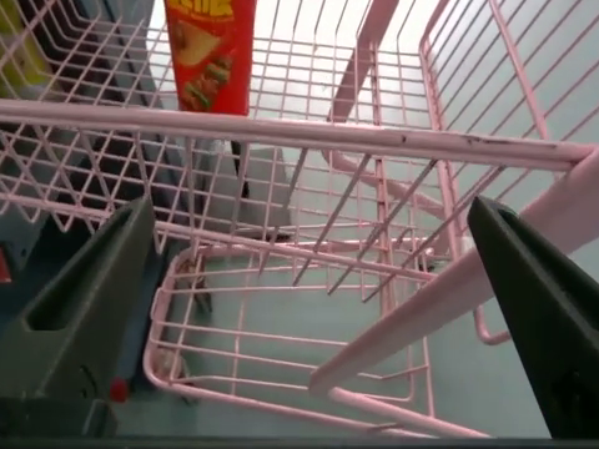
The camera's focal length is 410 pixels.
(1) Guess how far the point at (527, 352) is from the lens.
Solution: roughly 96 millimeters
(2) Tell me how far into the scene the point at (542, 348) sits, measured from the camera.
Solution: roughly 90 millimeters
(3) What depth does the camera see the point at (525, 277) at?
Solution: roughly 95 millimeters
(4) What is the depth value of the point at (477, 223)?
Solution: roughly 122 millimeters
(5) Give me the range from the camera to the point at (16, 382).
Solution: roughly 62 millimeters
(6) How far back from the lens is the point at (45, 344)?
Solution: roughly 69 millimeters
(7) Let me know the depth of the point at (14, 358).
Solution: roughly 66 millimeters
